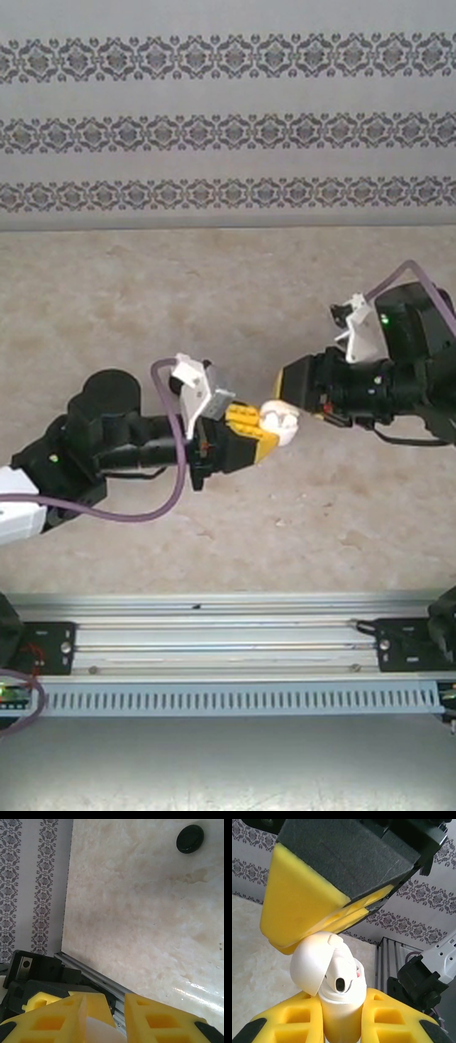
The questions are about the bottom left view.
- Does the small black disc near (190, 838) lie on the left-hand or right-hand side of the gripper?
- Right
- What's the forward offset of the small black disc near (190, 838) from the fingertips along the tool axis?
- Roughly 0.303 metres
